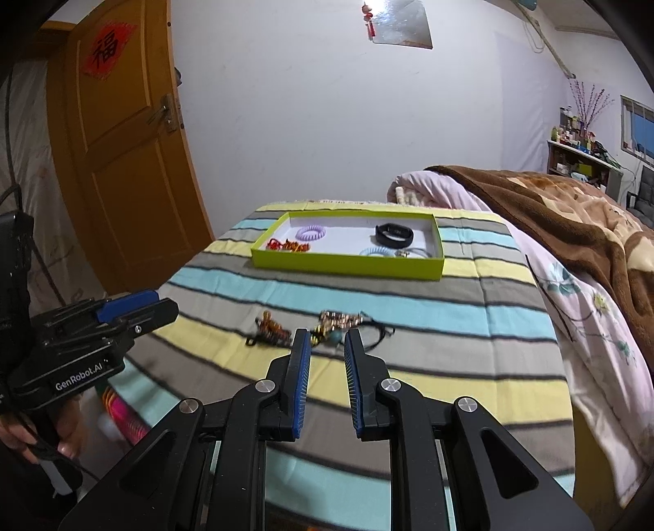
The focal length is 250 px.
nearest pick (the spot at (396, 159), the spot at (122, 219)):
The spot at (122, 219).
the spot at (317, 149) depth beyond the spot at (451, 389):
1108 mm.
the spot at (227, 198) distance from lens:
1383 mm.
